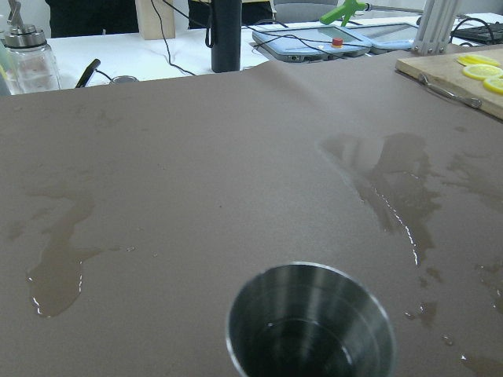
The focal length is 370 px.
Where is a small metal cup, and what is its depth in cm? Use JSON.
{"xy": [302, 320], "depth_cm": 12.9}
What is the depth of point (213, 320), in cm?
23.5
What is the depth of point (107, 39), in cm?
106.6
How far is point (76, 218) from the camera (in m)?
0.30
